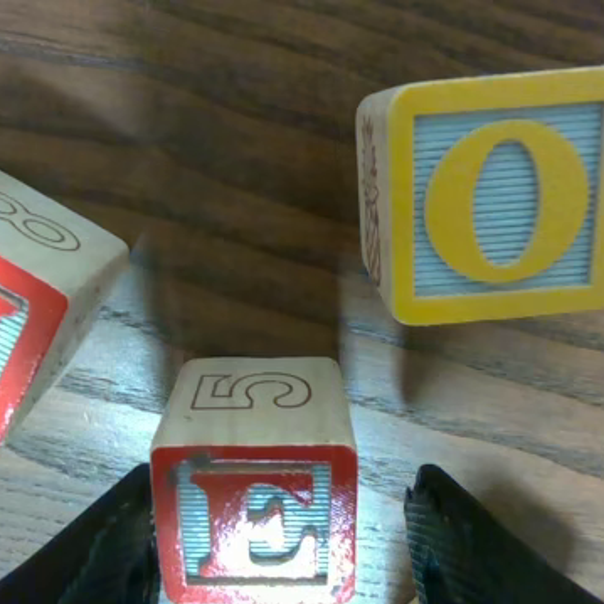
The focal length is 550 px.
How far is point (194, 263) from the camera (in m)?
0.100
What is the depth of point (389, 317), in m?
0.103
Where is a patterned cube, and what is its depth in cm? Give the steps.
Location: (253, 448)
Opposite edges: (152, 481), (355, 481)
Apparent size = 355 - 152 = 203 px
Actual size ≈ 2.9 cm
Depth = focal length * actual size / apparent size = 550 * 2.9 / 203 = 7.9 cm
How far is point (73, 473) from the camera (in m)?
0.115
